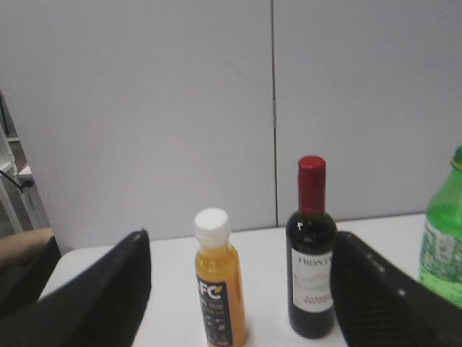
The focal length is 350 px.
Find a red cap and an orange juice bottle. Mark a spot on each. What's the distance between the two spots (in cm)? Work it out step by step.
Red cap: pixel (312, 185), depth ≈ 35.6 cm
Orange juice bottle: pixel (219, 278), depth ≈ 37.7 cm
Difference in the image plane ≈ 13.7 cm
Depth difference = 37.7 - 35.6 = 2.1 cm
Total distance = sqrt(difference in the image plane^2 + depth difference^2) = sqrt(13.7^2 + 2.1^2) = 13.9 cm
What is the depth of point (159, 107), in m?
0.55
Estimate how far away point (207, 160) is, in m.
0.60
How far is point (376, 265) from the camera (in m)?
0.09
